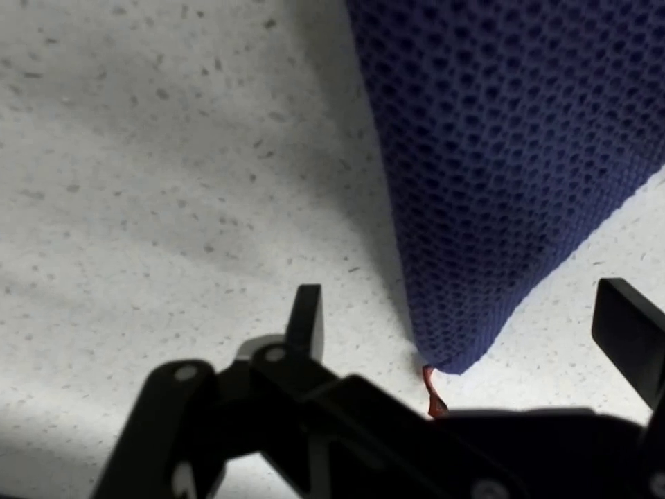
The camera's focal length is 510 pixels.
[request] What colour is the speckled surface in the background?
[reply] Off-white with grey specks
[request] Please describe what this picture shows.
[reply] A dark gripper is open over a pale speckled surface, near the corner of a purple-blue mesh-like fabric item with a small red strip by its tip.
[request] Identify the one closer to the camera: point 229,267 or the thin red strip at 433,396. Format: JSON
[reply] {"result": "point 229,267"}
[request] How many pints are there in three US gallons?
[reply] There are 24 US pints in three US gallons.
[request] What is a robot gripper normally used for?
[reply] It is normally used for grasping, holding and moving objects.
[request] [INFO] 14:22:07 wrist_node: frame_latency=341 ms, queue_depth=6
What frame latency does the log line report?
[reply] The log line reports a frame latency of 341 ms.
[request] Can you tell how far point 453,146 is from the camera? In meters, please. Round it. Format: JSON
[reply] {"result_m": 0.13}
